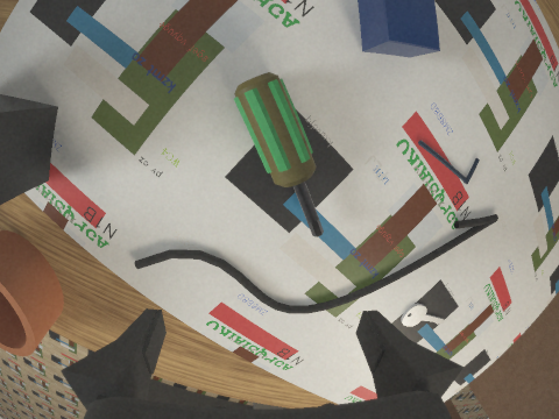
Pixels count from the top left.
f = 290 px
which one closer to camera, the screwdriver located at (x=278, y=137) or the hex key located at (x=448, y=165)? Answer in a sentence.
Comparing the screwdriver located at (x=278, y=137) with the hex key located at (x=448, y=165), the nearer to the camera is the screwdriver.
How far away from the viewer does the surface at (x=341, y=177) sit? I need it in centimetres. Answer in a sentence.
The estimated depth of the surface at (x=341, y=177) from the camera is 16.6 centimetres.
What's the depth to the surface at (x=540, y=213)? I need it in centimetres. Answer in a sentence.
From the viewpoint of this photo, the surface at (x=540, y=213) is 20.2 centimetres away.
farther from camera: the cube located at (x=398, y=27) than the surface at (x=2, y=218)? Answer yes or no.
no
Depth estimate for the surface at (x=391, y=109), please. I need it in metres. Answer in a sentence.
The distance from the camera to the surface at (x=391, y=109) is 0.155 metres.
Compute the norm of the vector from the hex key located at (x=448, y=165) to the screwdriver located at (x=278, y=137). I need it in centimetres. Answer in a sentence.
The actual distance between the hex key located at (x=448, y=165) and the screwdriver located at (x=278, y=137) is close to 12.1 centimetres.
